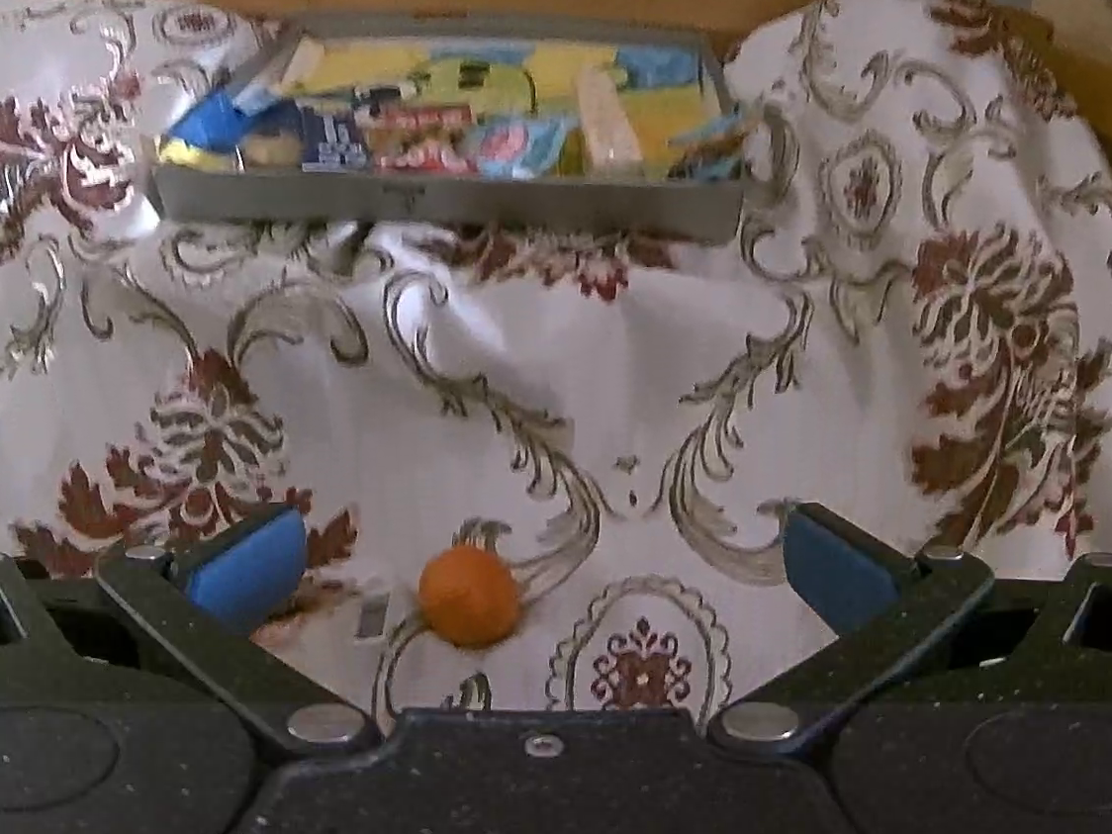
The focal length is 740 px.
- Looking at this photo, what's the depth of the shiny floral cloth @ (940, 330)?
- About 30.1 centimetres.
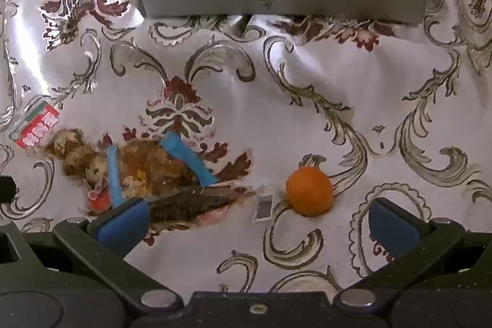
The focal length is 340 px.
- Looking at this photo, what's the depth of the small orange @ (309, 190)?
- About 24.3 centimetres.
